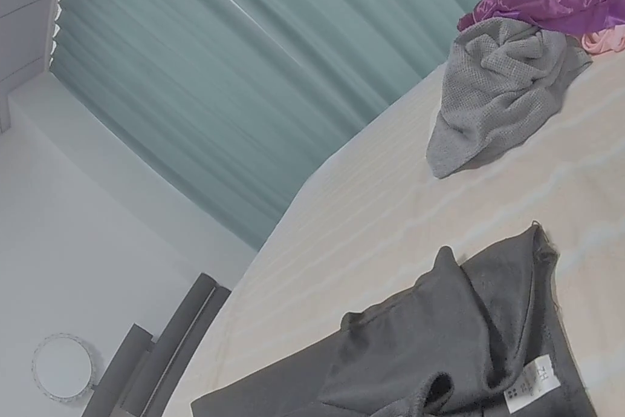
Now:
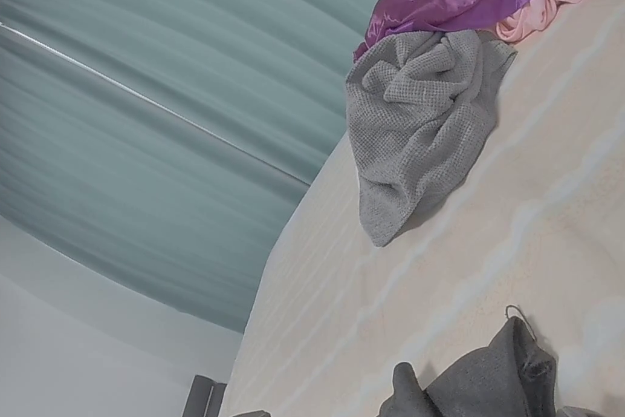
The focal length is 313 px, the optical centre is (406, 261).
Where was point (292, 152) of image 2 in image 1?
[354, 90]
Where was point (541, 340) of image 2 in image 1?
[550, 243]
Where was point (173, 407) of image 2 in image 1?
[172, 296]
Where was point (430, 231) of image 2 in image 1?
[485, 172]
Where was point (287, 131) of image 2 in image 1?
[358, 69]
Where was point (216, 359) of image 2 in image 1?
[226, 264]
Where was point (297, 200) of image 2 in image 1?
[352, 132]
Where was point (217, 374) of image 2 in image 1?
[223, 278]
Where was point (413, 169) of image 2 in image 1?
[488, 121]
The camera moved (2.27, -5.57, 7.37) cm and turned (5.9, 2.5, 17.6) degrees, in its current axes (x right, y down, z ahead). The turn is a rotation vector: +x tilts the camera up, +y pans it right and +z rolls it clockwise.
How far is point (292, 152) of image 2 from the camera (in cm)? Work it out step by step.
Match in image 1: (354, 90)
Lens distortion: too large to triangulate
Depth by eye: about 150.9 cm
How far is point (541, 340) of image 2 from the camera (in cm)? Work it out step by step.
Match in image 1: (550, 243)
Lens distortion: too large to triangulate
Depth by eye: about 13.5 cm
